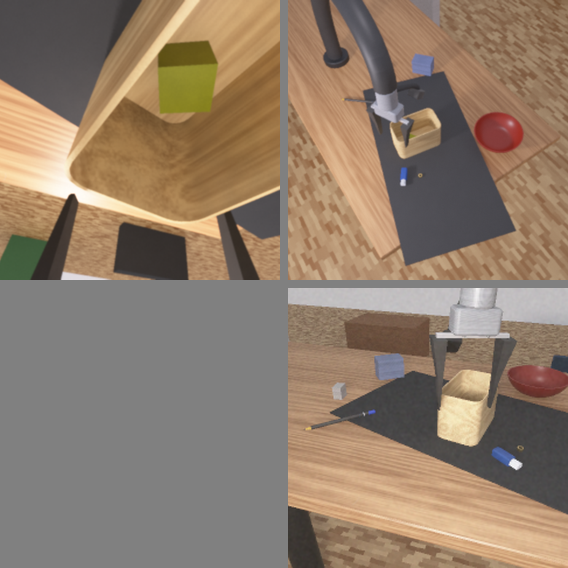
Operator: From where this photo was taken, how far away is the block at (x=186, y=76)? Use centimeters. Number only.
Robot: 10.9
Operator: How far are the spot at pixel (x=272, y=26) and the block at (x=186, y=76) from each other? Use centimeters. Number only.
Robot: 5.8
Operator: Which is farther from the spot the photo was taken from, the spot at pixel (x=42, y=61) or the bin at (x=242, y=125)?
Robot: spot at pixel (x=42, y=61)
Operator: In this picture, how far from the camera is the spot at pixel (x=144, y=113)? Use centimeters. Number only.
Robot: 15.8
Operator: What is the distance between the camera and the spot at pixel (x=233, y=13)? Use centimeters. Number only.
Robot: 11.3
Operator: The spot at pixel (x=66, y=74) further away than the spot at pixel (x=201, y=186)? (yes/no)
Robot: Yes.
